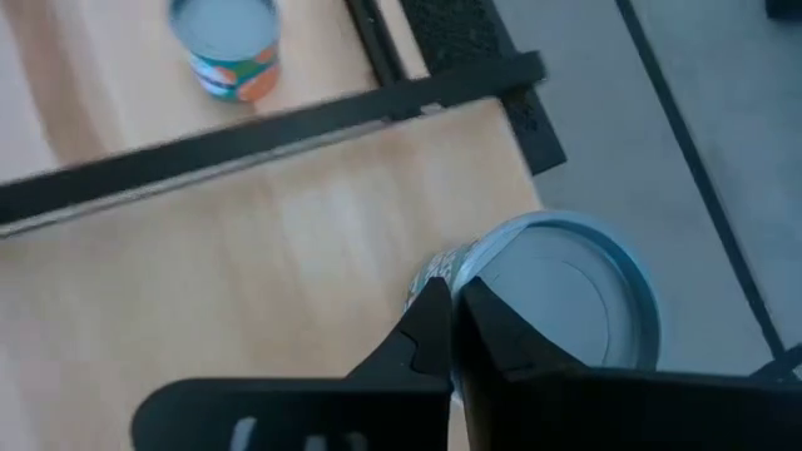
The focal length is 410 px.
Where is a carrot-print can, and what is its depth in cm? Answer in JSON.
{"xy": [227, 29], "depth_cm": 25.2}
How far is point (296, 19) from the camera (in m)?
0.315
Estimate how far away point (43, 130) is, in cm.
26.0
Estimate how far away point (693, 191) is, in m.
1.292
